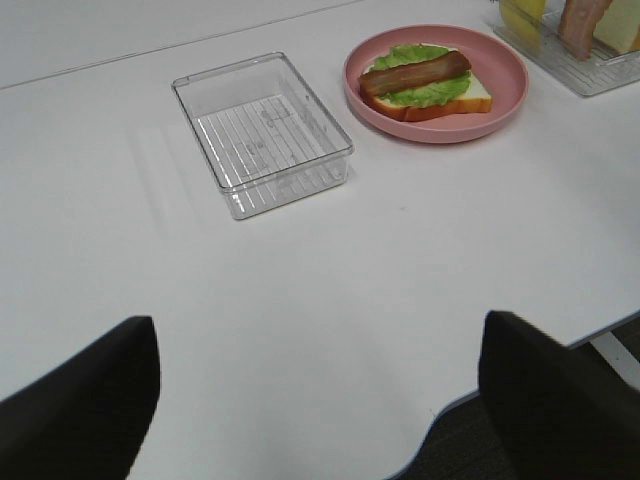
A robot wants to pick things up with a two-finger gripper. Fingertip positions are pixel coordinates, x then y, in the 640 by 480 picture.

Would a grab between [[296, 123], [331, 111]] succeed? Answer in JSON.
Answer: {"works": true}

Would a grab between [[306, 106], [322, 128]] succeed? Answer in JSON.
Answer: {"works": false, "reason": "too_narrow"}

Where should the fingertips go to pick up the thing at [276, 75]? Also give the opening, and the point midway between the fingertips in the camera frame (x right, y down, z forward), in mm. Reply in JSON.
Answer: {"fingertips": [[187, 163], [220, 154]], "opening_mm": 35, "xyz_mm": [-118, -61, 511]}

